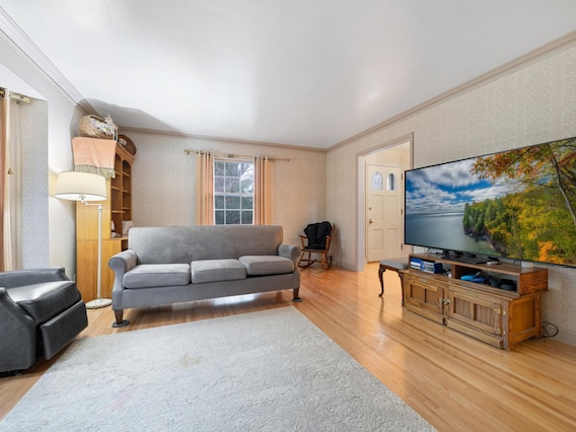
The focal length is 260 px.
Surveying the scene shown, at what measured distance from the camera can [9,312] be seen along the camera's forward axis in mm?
1774

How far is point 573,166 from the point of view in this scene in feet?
6.05

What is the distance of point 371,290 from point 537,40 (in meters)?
3.12

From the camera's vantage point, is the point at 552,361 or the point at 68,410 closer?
the point at 68,410

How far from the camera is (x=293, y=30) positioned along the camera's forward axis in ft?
7.03

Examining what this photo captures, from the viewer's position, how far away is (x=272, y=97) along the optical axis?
3408 millimetres

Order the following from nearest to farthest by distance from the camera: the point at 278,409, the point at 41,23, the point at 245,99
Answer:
the point at 278,409
the point at 41,23
the point at 245,99

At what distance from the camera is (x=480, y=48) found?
225cm

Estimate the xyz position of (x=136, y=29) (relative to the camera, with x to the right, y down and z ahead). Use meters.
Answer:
(-1.22, -1.51, 2.19)

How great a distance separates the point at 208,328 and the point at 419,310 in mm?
2171

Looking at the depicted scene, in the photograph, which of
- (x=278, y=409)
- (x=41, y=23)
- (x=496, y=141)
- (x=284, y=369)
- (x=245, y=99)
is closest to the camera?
(x=278, y=409)

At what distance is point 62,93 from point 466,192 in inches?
183

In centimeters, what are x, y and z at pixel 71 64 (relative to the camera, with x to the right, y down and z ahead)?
(-218, -154, 276)

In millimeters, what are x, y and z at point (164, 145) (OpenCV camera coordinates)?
(-2235, -1290, 4923)

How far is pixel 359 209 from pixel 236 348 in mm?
3511

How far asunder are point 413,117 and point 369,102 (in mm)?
692

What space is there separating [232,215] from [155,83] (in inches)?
112

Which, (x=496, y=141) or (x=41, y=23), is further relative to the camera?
(x=496, y=141)

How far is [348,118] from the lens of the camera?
404 cm

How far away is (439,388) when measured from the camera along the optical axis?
159 centimetres

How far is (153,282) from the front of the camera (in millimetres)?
2696

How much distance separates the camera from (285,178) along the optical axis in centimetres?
571

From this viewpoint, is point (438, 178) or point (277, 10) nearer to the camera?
point (277, 10)
